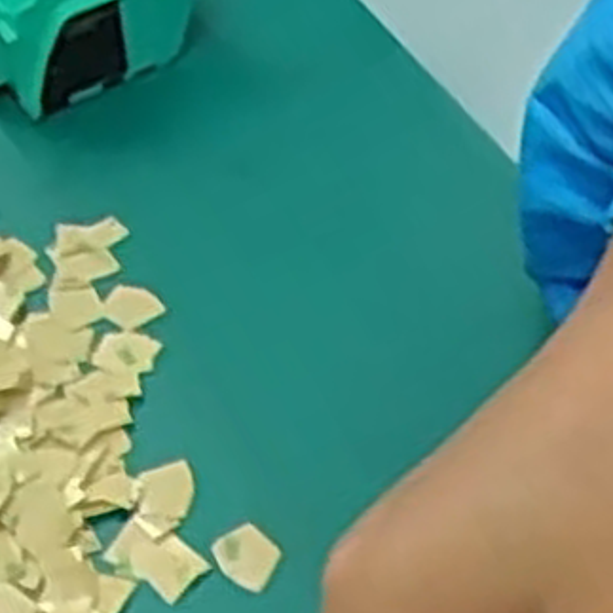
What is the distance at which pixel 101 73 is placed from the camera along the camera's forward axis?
473mm

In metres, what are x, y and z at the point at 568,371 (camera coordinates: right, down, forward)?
(0.049, 0.012, 0.288)

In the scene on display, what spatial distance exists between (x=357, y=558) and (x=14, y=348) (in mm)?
161

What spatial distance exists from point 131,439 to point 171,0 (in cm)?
15.4

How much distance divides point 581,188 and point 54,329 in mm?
151

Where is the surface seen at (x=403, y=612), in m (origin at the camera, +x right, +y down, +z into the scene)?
(0.017, 0.055, 0.271)

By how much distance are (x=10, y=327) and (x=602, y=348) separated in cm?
18.7

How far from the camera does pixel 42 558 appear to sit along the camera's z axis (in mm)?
365

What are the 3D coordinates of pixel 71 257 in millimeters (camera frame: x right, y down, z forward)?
(-68, -14, 433)

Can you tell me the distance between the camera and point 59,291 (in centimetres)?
42.5

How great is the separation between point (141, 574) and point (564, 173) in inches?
5.50

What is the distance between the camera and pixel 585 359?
0.952 ft

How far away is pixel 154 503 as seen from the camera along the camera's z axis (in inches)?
14.94

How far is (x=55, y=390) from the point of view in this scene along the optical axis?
0.404 metres

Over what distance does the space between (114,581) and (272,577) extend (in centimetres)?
3.9

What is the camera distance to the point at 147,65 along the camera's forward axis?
0.479m

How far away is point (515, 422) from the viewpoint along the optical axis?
284 millimetres

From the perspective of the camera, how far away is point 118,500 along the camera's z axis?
0.379 meters
